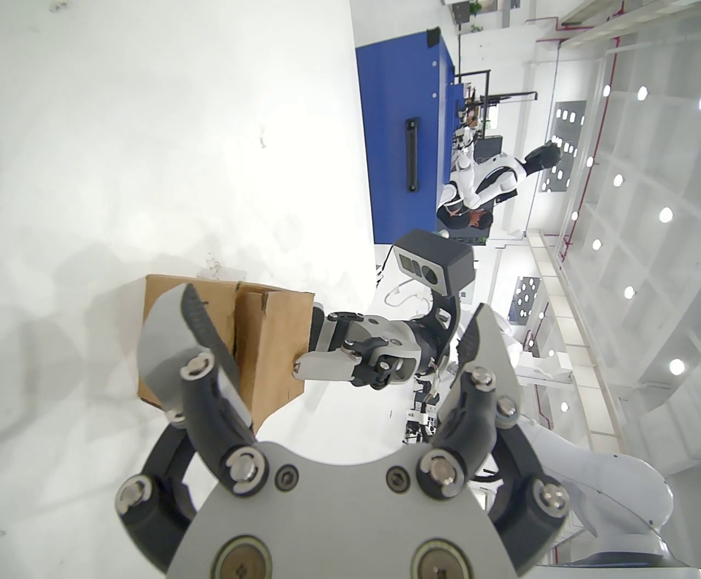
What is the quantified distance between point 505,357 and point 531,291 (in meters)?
7.734

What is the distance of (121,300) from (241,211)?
0.121 meters

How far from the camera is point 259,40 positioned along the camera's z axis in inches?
8.97

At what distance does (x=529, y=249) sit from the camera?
6272 mm

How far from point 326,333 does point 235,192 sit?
15.0cm

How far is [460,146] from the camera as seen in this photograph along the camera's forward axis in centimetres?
172.3

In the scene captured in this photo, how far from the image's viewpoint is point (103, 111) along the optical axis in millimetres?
132

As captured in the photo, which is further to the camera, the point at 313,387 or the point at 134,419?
the point at 313,387

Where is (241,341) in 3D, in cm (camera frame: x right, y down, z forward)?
(-6.0, 2.7, 15.6)

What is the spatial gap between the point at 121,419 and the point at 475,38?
7.961m

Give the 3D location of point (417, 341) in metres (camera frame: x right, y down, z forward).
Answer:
(0.074, 0.044, 0.255)

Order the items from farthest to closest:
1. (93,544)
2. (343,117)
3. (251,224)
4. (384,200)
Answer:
1. (384,200)
2. (343,117)
3. (251,224)
4. (93,544)

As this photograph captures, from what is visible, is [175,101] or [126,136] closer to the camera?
[126,136]

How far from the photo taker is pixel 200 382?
0.073 metres

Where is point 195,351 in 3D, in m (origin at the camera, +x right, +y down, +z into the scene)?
(-0.046, 0.017, 0.081)

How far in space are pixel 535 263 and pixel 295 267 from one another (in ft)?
25.257

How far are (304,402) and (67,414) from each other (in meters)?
0.276

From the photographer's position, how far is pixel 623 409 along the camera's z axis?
444.6 cm

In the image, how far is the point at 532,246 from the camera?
6.345 metres

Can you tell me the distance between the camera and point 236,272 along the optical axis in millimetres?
236

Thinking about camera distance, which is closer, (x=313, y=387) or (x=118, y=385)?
(x=118, y=385)

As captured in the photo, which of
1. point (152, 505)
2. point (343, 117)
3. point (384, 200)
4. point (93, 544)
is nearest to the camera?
point (152, 505)

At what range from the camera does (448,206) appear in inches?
90.46
